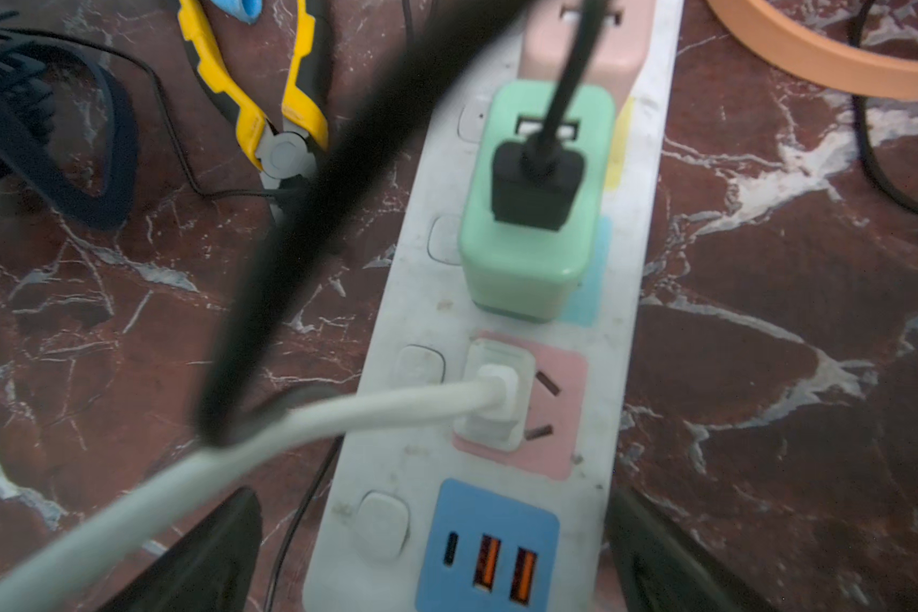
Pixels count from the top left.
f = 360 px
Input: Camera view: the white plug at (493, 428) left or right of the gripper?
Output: right
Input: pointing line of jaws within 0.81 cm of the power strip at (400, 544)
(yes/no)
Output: no
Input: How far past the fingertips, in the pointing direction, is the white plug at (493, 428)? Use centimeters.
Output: 1.5 cm
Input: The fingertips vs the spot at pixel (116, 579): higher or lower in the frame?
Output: higher
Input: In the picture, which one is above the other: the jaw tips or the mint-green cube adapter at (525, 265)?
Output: the mint-green cube adapter at (525, 265)
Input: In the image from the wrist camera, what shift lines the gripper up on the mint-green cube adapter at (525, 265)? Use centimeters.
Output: 1.7 cm to the right, then 6.3 cm up
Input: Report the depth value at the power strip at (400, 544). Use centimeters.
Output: 10.4 cm
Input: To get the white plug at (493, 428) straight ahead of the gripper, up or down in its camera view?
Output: up
